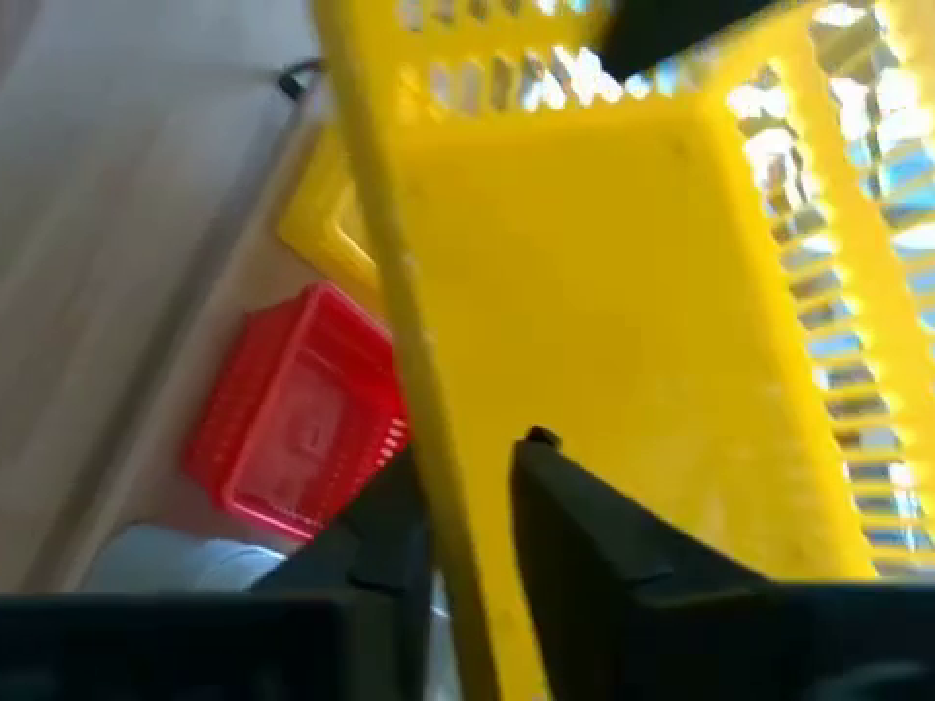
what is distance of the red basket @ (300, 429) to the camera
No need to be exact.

Approximately 42 centimeters

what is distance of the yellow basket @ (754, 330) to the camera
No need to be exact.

Approximately 20 centimeters

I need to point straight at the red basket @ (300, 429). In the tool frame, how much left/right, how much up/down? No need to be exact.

Left: 9 centimeters, down: 14 centimeters

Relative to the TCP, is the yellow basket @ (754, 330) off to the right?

Yes

